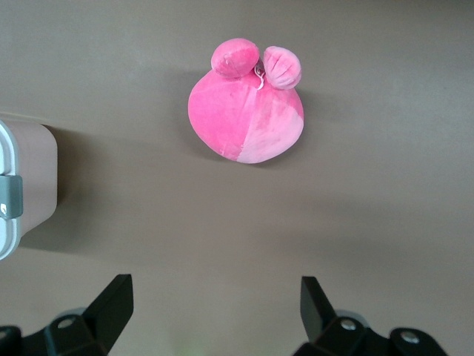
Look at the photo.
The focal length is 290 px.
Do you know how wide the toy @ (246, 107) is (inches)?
6.8 inches
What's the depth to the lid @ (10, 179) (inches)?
16.1 inches
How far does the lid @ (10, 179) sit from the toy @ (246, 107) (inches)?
13.9 inches
